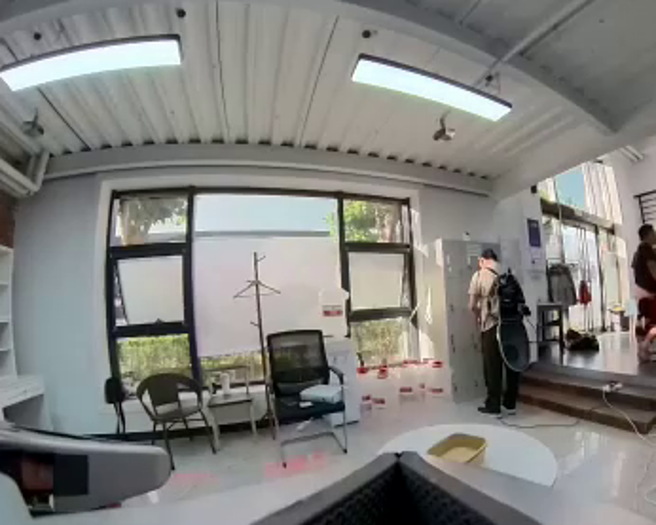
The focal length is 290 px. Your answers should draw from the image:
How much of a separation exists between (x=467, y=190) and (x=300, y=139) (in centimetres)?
217.3

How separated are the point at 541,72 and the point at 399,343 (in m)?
3.089

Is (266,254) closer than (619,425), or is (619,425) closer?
(619,425)

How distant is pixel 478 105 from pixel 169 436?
3.743m

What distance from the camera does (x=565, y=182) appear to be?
13.800 feet

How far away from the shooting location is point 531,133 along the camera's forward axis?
243.4 cm

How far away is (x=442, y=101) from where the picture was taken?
1.790 m

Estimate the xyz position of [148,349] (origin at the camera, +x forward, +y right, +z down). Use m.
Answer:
(2.800, -1.905, 0.817)

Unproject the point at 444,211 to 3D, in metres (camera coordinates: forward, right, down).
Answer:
(3.447, 1.443, -0.693)

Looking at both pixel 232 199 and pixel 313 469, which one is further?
pixel 232 199

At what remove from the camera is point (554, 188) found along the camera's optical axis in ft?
13.599

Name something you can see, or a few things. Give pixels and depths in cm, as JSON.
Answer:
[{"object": "container", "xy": [457, 446], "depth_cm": 59.0}]

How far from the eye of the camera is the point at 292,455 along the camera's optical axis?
1.860m

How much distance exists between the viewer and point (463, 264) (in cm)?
282.7

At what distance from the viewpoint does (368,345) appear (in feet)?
10.632

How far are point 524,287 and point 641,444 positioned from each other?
2.791 meters

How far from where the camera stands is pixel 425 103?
231.0cm

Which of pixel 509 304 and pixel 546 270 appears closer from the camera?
pixel 509 304
